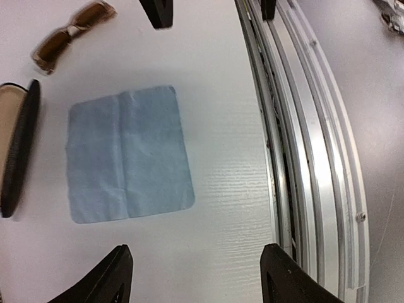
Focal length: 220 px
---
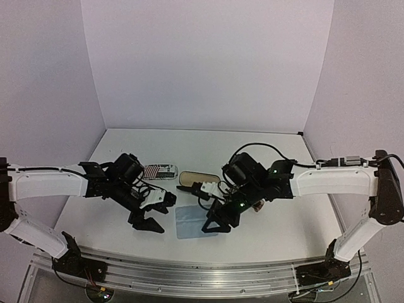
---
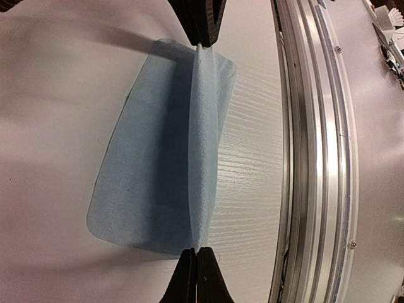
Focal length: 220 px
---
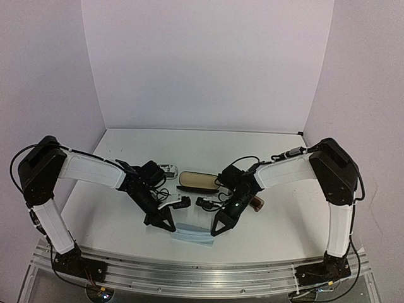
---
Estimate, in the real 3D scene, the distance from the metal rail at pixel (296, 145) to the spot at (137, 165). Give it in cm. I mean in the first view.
Roughly 17.0 centimeters

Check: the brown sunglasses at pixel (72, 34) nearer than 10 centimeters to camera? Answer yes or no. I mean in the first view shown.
No

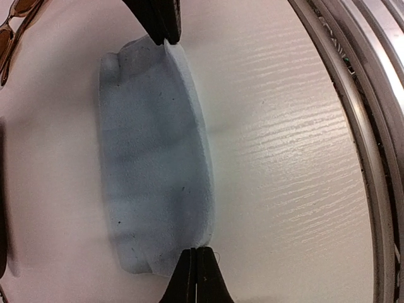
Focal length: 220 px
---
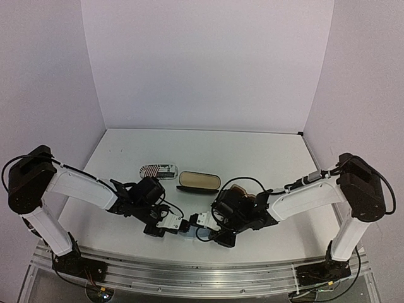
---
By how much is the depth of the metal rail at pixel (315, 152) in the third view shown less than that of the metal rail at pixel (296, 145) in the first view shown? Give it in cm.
3.9 centimeters

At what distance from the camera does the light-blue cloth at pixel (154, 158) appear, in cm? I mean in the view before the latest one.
Roughly 11.5 centimeters

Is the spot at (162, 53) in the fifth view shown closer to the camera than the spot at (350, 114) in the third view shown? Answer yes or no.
Yes

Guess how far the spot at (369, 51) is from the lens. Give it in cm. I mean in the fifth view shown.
Roughly 9.1 centimeters

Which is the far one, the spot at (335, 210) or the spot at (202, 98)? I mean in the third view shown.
The spot at (335, 210)

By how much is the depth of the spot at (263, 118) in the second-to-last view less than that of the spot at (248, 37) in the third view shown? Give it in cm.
6.9 centimeters

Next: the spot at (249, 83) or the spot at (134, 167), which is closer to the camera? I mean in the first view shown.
The spot at (134, 167)

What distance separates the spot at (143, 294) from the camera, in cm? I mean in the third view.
Roughly 11.2 centimeters

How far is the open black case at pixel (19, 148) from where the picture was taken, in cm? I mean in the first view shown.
Roughly 17.4 centimeters

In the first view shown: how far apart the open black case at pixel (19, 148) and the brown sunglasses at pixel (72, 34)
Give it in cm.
Roughly 18.6 centimeters

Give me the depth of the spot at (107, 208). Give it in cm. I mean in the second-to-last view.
Roughly 12.1 centimeters

